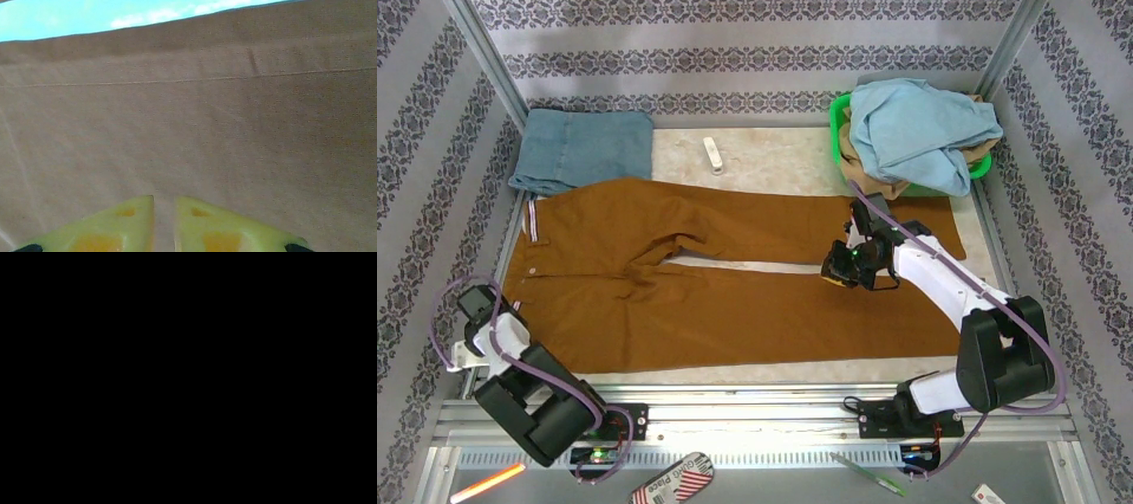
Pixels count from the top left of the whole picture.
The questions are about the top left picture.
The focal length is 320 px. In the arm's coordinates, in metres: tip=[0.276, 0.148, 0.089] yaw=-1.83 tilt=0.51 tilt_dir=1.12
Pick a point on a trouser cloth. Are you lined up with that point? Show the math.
Trouser cloth: at (170, 127)
Going straight down, the gripper lands at: (240, 111)
Gap right in the image ~ -0.038 m
Gap up in the image ~ -0.017 m
Image right, in the arm's axes = (cos(yaw), sin(yaw)) = (cos(-1.83), sin(-1.83)) = (-0.256, -0.967)
Image up, in the arm's axes = (-sin(yaw), cos(yaw)) = (0.967, -0.256)
Move = gap right * image right + gap up * image up = -0.038 * (-0.256, -0.967) + (-0.017) * (0.967, -0.256) = (-0.007, 0.041) m
Target = tip + move = (0.276, 0.148) + (-0.007, 0.041) = (0.269, 0.189) m
Distance to move = sqrt((-0.007)**2 + 0.041**2) = 0.042 m
Lined up (within 0.02 m)? 0.042 >= 0.02, so no
